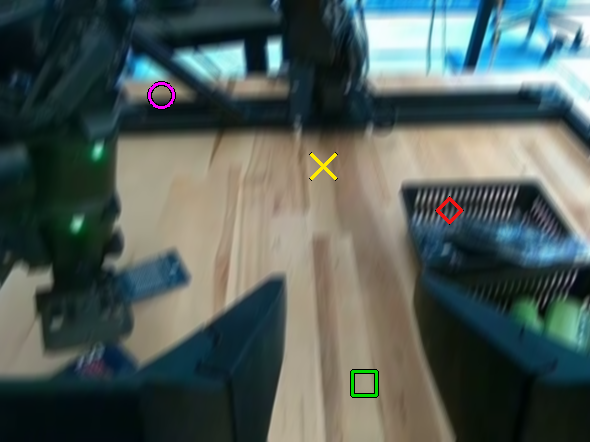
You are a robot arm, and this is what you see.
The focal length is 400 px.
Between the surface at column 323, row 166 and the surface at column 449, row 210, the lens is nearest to the surface at column 449, row 210.
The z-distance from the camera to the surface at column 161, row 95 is 67 centimetres.
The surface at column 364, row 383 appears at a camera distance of 33 centimetres.
